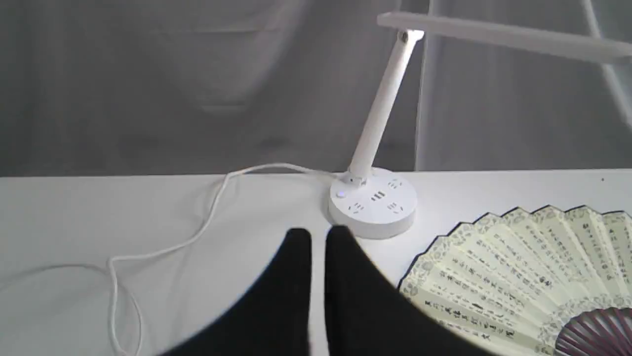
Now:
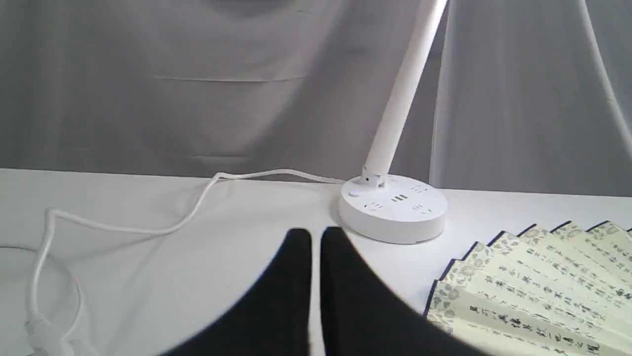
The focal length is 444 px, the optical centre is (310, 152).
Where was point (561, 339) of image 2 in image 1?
[488, 326]
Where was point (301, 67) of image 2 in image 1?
[292, 17]
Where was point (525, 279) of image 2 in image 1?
[471, 270]
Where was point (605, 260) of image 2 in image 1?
[538, 247]
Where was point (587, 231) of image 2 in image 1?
[531, 214]
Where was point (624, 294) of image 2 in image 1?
[544, 282]
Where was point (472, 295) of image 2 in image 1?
[427, 291]
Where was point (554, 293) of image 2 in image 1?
[490, 284]
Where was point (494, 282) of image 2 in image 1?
[446, 276]
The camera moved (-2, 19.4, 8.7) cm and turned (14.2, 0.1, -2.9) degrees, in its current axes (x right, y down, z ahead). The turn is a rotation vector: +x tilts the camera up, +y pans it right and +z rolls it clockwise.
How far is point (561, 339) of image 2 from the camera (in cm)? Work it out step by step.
Same point in image 1: (488, 326)
Lens distortion: small
Without the rotation = (488, 326) rotated by (-14.2, -0.1, 2.9) degrees = (500, 480)
Disparity in y = 480 - 339 = 141 px
Pixels from centre = 480 - 152 = 328 px
Depth = (focal length * move down - pixels from centre * move ahead) / disparity = (444 * 19.4 - 328 * 8.7) / 141 = (8613.6 - 2853.6) / 141 = 5760 / 141 = 40.9 cm
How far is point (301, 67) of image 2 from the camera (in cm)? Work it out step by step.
Same point in image 1: (292, 17)
Lens distortion: small
Without the rotation = (292, 17) rotated by (-14.2, -0.1, 2.9) degrees = (296, 130)
Disparity in y = 130 - 67 = 63 px
Pixels from centre = 130 - 152 = -22 px
Depth = (focal length * move down - pixels from centre * move ahead) / disparity = (444 * 19.4 - (-22) * 8.7) / 63 = (8613.6 - (-191.4)) / 63 = 8805 / 63 = 139.8 cm
